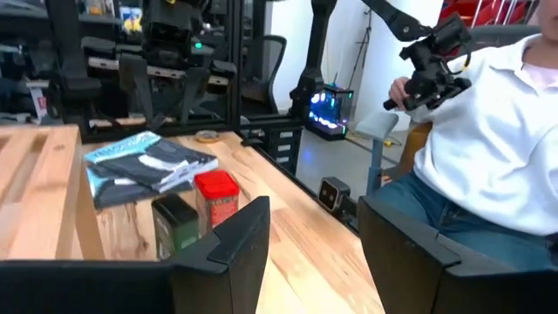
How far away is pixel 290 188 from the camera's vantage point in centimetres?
56.3

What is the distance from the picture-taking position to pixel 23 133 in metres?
0.248

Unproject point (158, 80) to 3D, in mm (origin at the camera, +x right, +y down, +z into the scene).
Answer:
(-163, -104, 370)

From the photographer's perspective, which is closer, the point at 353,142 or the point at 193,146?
the point at 193,146

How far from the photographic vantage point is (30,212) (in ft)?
0.522

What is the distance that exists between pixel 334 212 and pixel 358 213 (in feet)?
1.290

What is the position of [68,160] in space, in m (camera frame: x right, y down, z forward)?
(-0.163, 0.001, 0.214)

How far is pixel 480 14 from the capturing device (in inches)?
101.96

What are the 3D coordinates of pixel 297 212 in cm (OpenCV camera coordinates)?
(2.8, 9.1, 49.1)

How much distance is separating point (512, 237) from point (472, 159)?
0.580ft

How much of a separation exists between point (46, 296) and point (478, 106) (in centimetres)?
74.2

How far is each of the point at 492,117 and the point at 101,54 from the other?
70.5cm

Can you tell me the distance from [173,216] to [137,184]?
0.247 m

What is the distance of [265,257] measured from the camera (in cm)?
9.3

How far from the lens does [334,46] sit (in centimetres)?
315.5

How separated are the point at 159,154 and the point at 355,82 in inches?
121.13

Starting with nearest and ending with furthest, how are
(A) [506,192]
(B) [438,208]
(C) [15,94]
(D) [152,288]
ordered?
1. (D) [152,288]
2. (A) [506,192]
3. (B) [438,208]
4. (C) [15,94]

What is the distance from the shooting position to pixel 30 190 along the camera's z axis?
0.582 ft

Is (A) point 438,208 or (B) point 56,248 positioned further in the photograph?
(A) point 438,208

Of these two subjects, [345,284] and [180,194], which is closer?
[345,284]

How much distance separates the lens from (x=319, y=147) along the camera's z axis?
2.736 m

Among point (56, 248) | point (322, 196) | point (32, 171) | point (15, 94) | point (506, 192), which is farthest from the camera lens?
point (15, 94)

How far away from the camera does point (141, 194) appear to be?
19.17 inches
